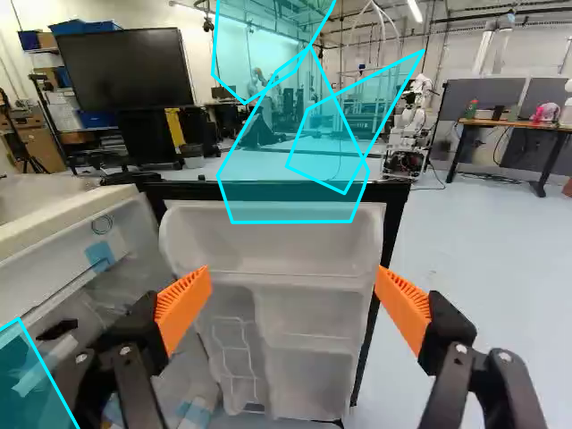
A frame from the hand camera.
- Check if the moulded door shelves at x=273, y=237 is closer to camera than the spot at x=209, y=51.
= Yep.
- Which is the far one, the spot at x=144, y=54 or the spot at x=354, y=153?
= spot at x=354, y=153
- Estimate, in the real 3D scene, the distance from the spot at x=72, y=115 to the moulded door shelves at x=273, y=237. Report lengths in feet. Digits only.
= 16.8
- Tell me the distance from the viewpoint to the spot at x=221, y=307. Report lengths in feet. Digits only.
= 1.5
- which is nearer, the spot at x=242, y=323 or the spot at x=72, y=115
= spot at x=242, y=323
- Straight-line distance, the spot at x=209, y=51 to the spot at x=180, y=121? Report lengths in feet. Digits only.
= 10.6
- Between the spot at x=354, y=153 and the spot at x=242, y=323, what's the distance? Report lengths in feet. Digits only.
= 14.3
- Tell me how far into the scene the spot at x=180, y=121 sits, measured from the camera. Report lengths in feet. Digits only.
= 12.9
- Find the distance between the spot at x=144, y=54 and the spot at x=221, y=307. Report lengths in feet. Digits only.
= 13.6
